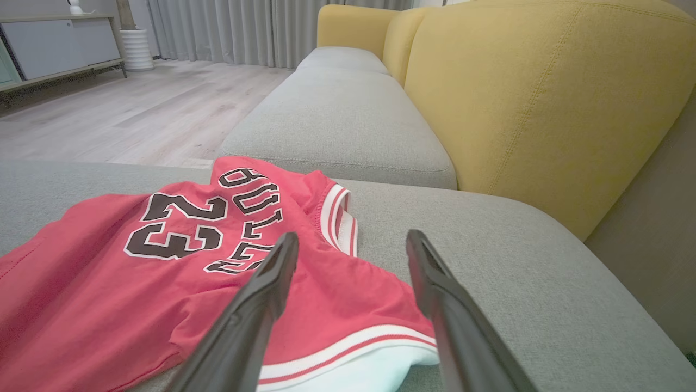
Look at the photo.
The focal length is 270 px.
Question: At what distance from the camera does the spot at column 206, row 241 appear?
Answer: 0.263 m

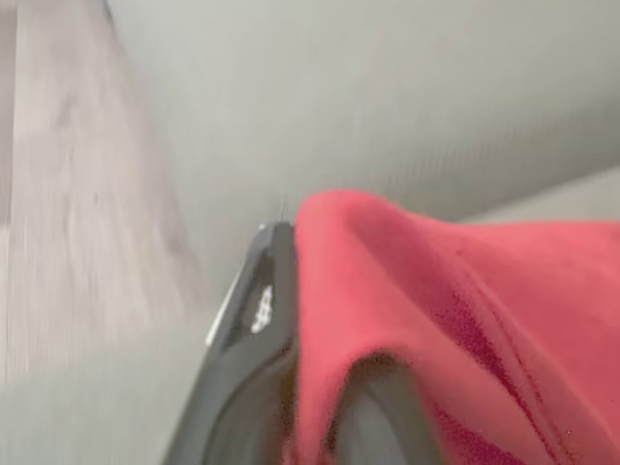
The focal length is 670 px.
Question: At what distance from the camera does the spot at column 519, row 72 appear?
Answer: 0.534 m

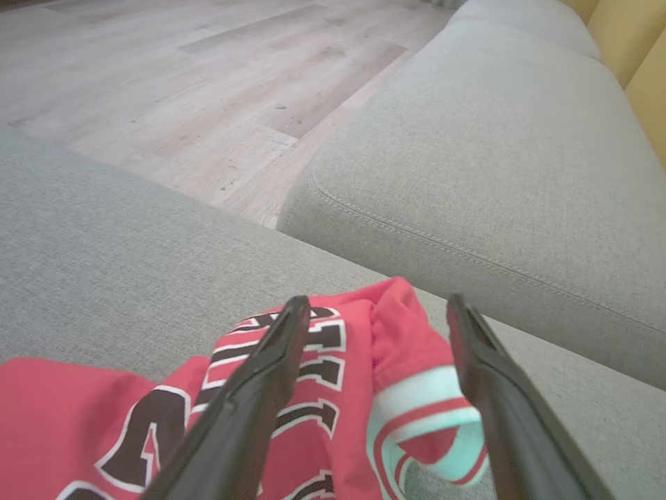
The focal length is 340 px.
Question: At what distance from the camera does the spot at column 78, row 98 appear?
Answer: 1.140 m

